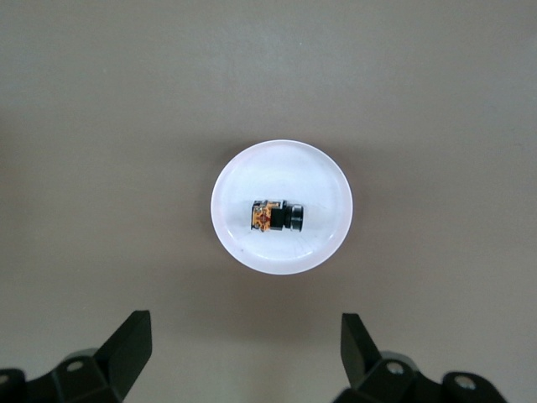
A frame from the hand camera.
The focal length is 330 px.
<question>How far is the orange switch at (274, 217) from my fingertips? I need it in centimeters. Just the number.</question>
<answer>25.2</answer>
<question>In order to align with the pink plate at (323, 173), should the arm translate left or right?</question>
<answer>right</answer>
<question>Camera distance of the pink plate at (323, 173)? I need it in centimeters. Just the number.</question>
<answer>42.0</answer>
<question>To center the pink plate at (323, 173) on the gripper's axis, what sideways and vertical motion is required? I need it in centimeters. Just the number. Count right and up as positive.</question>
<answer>(8.1, 6.8)</answer>
